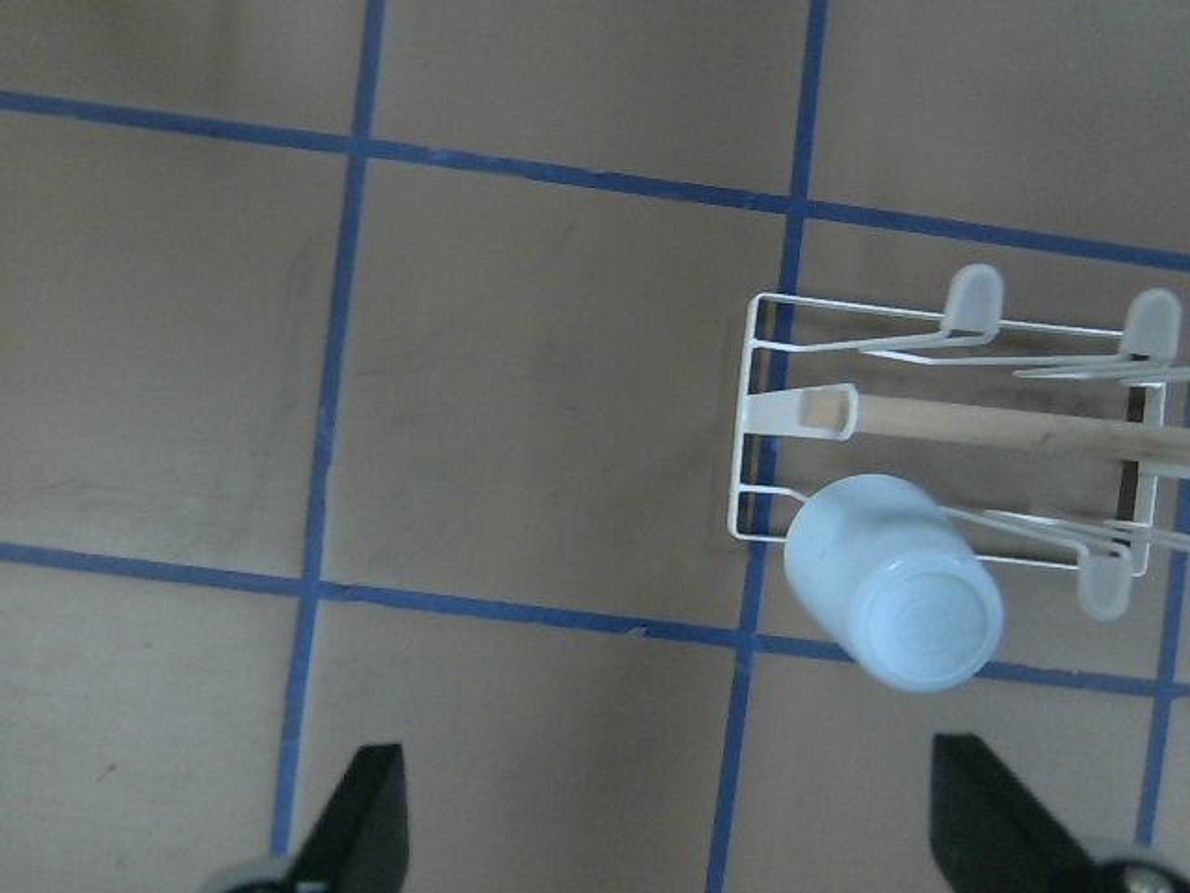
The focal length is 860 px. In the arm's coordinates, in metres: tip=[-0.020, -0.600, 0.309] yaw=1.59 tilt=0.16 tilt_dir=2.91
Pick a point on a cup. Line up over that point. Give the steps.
Cup: at (882, 568)
Going straight down, the gripper lands at: (601, 578)
Error right in the picture ≈ 0.098 m
Error up in the picture ≈ 0.018 m
Picture right, in the arm's axes = (cos(yaw), sin(yaw)) = (cos(1.59), sin(1.59)) = (-0.019, 1.000)
Picture up, in the arm's axes = (-sin(yaw), cos(yaw)) = (-1.000, -0.019)
Move = error right × picture right + error up × picture up = 0.098 × (-0.019, 1.000) + 0.018 × (-1.000, -0.019) = (-0.020, 0.098) m
Goal = tip + move = (-0.020, -0.600) + (-0.020, 0.098) = (-0.040, -0.502) m
Length of the move = √((-0.020)² + 0.098²) = 0.100 m
Lined up to begin with (within 0.02 m)? 0.100 ≥ 0.02, so no
